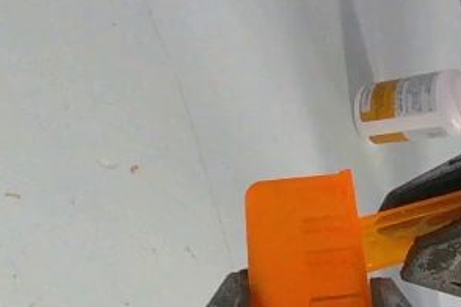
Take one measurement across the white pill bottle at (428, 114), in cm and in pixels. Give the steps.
True size ≈ 4.7 cm
Edge pixels: (422, 75), (432, 137)
Size in pixels = sqrt((432 - 422)^2 + (137 - 75)^2) = 63 px
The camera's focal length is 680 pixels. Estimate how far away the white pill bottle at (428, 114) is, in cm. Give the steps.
Depth = focal length * true size / size in pixels = 680 * 4.7 / 63 = 50.7 cm
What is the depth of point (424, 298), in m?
0.62
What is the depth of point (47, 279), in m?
0.31
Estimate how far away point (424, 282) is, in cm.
18.2
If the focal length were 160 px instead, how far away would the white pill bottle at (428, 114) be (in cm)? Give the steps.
Depth = focal length * true size / size in pixels = 160 * 4.7 / 63 = 11.9 cm
